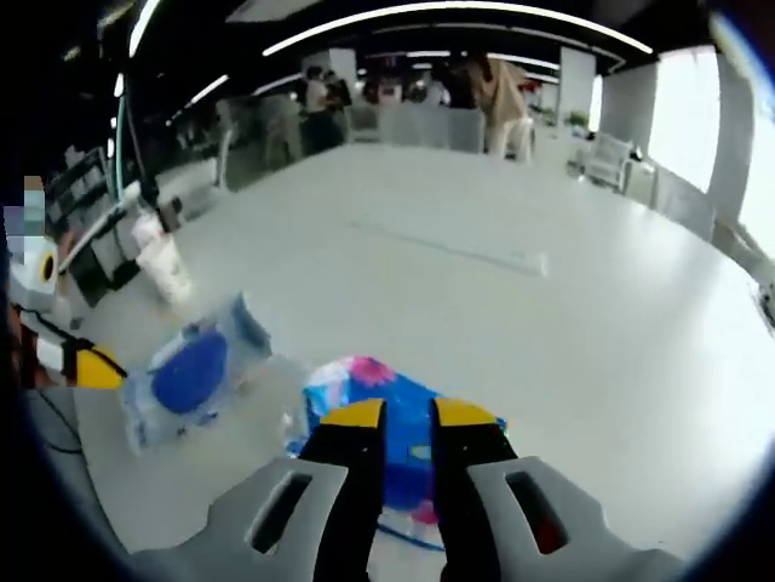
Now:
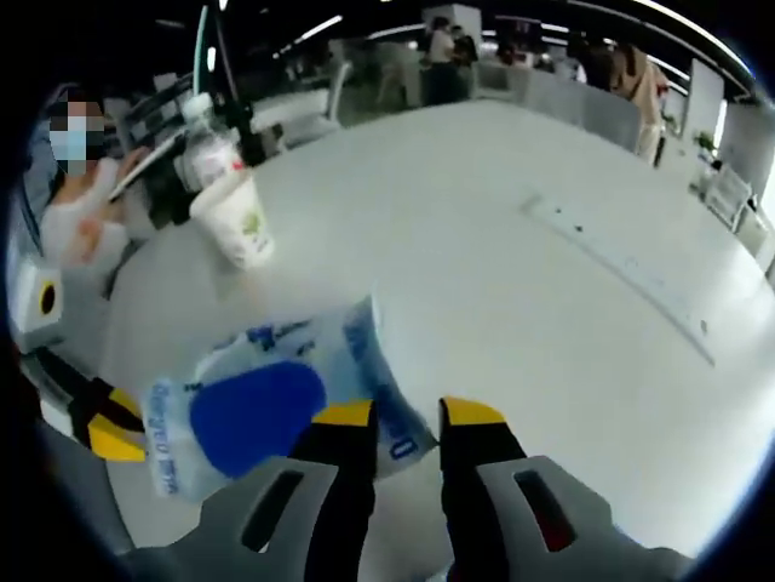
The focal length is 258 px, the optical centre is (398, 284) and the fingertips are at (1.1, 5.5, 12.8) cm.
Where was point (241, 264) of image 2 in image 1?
[170, 299]
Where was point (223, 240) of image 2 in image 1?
[159, 280]
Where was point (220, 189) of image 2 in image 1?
[153, 249]
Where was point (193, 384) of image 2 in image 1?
[152, 370]
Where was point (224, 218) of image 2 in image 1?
[159, 266]
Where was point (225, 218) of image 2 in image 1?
[160, 266]
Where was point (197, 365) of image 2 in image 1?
[153, 358]
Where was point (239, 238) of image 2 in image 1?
[169, 278]
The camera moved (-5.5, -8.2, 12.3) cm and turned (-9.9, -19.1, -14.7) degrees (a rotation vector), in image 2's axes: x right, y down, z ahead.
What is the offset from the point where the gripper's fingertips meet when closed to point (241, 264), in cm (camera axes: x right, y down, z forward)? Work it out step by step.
In image 1: (170, 299)
Lens distortion: too large to triangulate
Estimated depth ≈ 21.2 cm
Right of the camera ≈ -14.9 cm
Down from the camera ≈ -1.9 cm
Offset = (right, down, depth) - fingertips = (-14.9, -1.9, 21.2) - (1.1, 5.5, 12.8) = (-16.0, -7.4, 8.4) cm
Between the fingers? no
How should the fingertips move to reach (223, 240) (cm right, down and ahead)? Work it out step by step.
In image 1: (159, 280)
Lens distortion: too large to triangulate
Estimated depth ≈ 18.2 cm
Right of the camera ≈ -15.1 cm
Down from the camera ≈ -3.8 cm
Offset = (right, down, depth) - fingertips = (-15.1, -3.8, 18.2) - (1.1, 5.5, 12.8) = (-16.2, -9.3, 5.4) cm
Between the fingers? no
